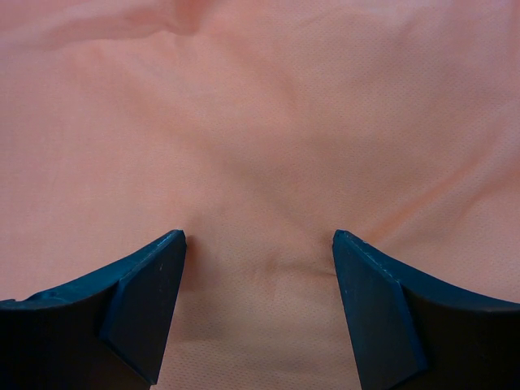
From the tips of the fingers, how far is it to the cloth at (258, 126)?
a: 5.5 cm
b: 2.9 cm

a

